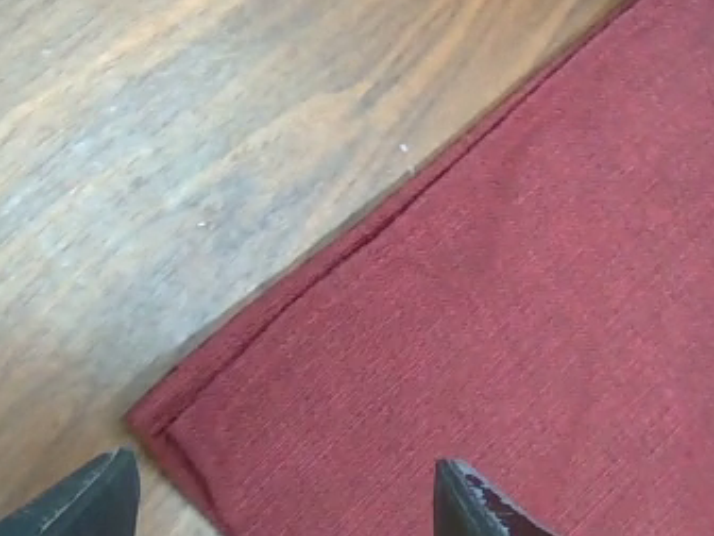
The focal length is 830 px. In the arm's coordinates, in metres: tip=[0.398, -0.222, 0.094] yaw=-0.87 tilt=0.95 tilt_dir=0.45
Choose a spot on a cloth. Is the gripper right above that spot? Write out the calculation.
Cloth: at (627, 305)
Going straight down, the gripper lands at: (197, 449)
Offset right in the image ≈ 0.147 m
Offset up in the image ≈ 0.045 m
Image right, in the arm's axes = (cos(yaw), sin(yaw)) = (cos(-0.87), sin(-0.87)) = (0.645, -0.764)
Image up, in the arm's axes = (-sin(yaw), cos(yaw)) = (0.764, 0.645)
Move = offset right · image right + offset up · image up = 0.147 · (0.645, -0.764) + 0.045 · (0.764, 0.645) = (0.129, -0.083) m
Goal = tip + move = (0.398, -0.222) + (0.129, -0.083) = (0.527, -0.305) m
Length of the move = √(0.129² + (-0.083)²) = 0.153 m
Lined up (within 0.02 m)? 0.153 ≥ 0.02, so no
